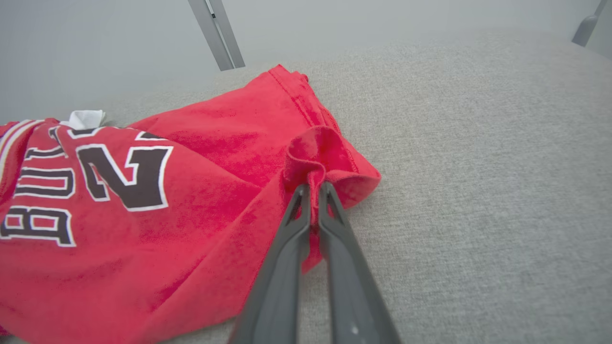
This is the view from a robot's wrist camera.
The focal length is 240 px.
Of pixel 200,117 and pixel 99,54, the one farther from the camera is pixel 99,54.
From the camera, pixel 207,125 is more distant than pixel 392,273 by six centimetres.
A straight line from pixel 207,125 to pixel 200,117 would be two centimetres long.
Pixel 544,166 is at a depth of fifteen centimetres.
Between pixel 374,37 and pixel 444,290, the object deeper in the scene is pixel 374,37.
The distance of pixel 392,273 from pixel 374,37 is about sixty-five centimetres.
